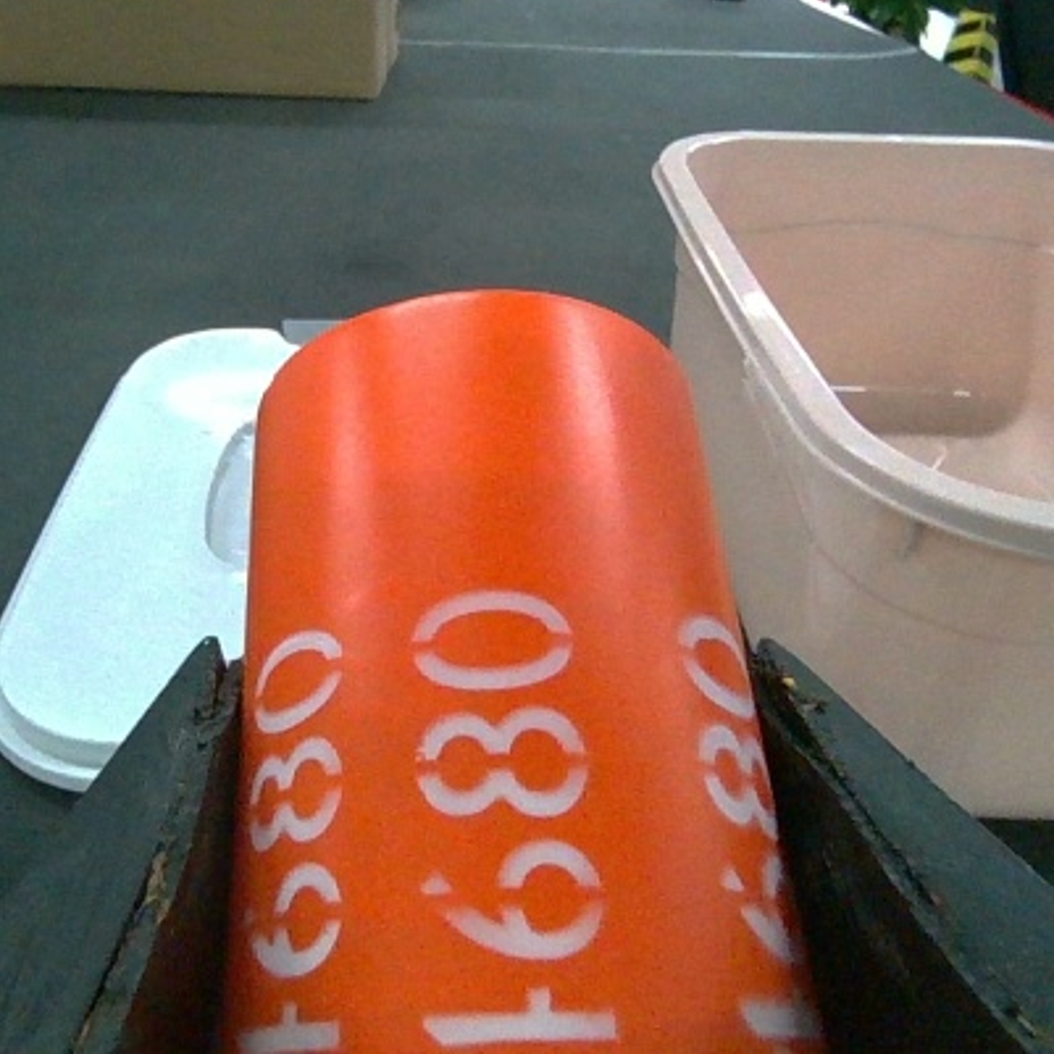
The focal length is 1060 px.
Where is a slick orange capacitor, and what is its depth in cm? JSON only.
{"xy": [487, 658], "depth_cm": 7.6}
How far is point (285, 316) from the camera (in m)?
0.700
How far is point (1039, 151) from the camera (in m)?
0.504
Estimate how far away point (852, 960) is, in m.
0.073
